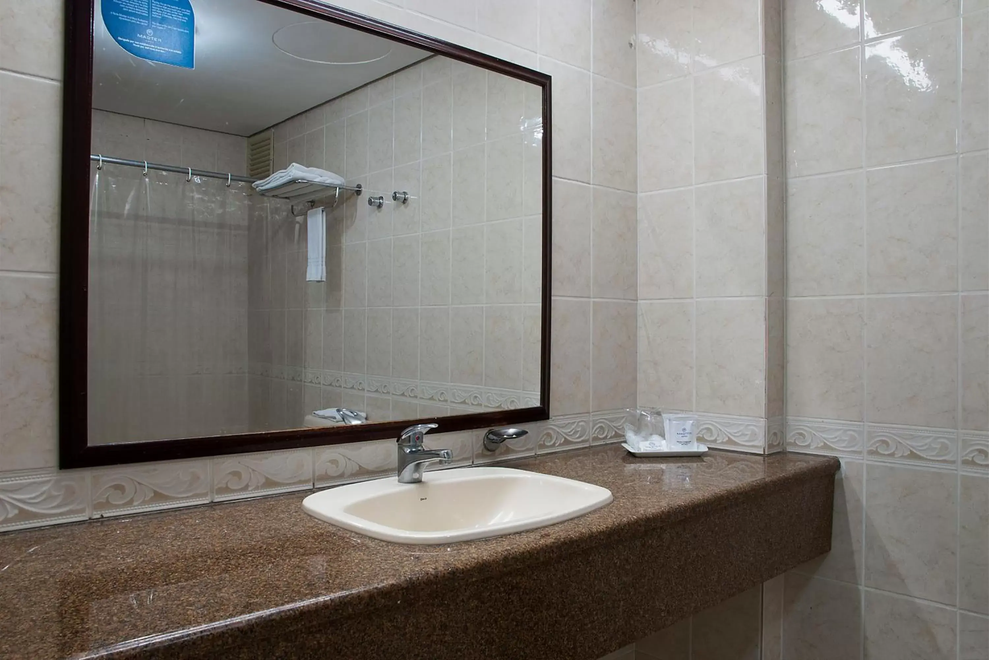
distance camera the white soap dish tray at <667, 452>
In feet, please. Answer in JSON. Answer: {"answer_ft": 5.7}
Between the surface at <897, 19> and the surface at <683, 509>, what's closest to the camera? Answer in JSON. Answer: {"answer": "surface at <683, 509>"}
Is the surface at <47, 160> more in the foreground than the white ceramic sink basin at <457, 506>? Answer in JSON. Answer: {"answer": true}
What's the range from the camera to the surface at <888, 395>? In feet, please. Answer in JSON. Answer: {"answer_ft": 5.4}
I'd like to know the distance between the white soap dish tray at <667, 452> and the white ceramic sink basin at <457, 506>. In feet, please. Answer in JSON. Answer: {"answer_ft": 1.6}
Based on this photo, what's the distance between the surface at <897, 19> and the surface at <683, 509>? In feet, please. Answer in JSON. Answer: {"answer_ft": 3.4}
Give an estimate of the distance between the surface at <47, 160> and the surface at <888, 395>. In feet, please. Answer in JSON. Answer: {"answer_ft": 4.9}
